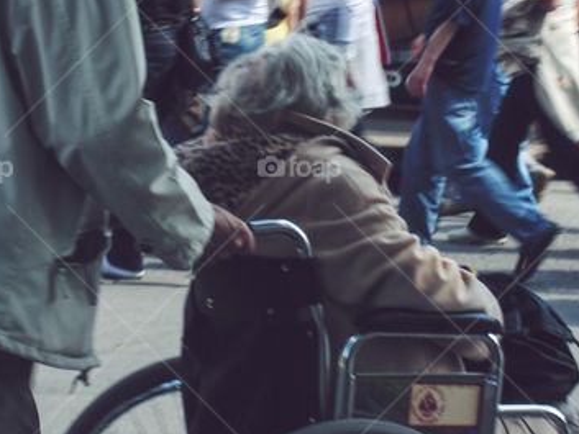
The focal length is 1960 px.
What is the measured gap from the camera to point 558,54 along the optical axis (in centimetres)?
891

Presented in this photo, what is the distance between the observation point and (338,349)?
362 centimetres

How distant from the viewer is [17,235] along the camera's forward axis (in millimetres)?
3167

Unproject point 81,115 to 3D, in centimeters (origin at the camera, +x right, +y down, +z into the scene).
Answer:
(-33, -16, 310)

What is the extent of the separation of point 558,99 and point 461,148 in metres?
0.89

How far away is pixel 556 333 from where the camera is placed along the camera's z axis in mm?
3803

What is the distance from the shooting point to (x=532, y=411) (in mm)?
3698

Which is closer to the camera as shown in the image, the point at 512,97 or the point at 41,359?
the point at 41,359

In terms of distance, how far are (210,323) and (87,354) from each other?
0.33 metres

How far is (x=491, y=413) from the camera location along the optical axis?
3601 millimetres

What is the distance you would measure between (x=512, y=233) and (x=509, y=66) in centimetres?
106

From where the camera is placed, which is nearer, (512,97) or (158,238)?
(158,238)

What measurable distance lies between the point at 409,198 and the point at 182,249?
522cm

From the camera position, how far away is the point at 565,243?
9.22 metres

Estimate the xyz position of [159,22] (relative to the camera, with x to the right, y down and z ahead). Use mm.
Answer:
(-512, -771, 7736)

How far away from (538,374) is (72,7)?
4.03 ft

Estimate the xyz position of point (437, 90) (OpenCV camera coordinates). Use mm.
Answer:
(625, -535, 8309)

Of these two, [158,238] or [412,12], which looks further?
[412,12]

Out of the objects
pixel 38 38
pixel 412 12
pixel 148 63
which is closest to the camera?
pixel 38 38

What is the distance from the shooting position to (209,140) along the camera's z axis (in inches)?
150

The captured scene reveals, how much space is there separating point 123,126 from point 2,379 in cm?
47

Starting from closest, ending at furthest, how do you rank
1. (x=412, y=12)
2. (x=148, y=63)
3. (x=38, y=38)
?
(x=38, y=38)
(x=148, y=63)
(x=412, y=12)

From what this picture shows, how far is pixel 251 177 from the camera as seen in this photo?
146 inches
